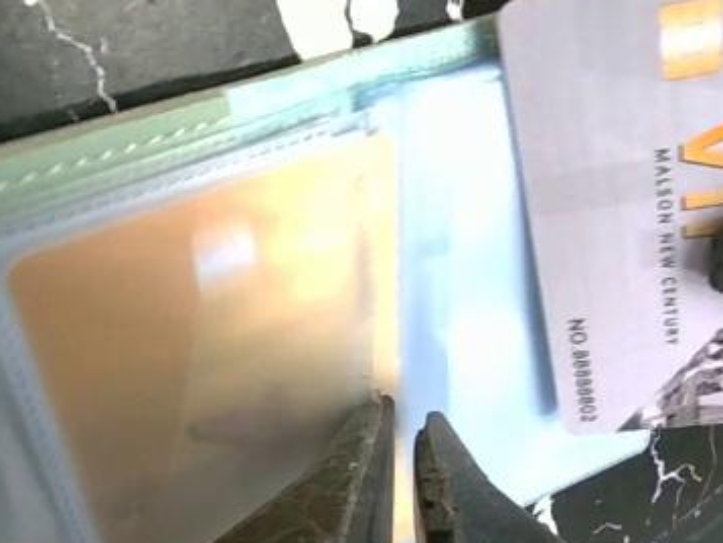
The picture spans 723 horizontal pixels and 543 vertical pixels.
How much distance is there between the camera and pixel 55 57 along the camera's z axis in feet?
0.331

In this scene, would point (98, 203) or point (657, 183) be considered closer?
point (98, 203)

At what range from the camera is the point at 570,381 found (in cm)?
15.8

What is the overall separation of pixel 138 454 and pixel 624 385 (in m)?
0.086

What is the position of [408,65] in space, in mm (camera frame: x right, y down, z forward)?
(7, -29, 126)

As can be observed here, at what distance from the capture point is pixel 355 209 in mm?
129

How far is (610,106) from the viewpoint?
5.20 inches

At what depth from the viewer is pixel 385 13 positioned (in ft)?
0.400

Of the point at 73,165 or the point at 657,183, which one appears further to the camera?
the point at 657,183

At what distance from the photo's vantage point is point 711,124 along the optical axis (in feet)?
0.430

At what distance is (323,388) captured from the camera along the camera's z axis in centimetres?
14.1

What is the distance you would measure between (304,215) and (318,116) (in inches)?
0.56

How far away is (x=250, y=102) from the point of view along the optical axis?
11.4cm

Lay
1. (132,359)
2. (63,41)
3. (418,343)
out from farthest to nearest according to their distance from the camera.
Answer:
(418,343), (132,359), (63,41)

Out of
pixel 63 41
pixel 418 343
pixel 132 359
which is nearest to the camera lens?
pixel 63 41

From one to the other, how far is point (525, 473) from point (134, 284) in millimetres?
100

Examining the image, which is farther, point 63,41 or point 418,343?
point 418,343

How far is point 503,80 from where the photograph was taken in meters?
0.134

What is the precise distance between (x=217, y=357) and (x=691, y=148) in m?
0.078

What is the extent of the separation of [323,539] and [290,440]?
57 mm

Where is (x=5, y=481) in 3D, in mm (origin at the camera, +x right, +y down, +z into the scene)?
(-48, 28, 119)

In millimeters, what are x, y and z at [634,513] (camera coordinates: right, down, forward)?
(77, 68, 239)

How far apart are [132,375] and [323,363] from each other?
0.030 m
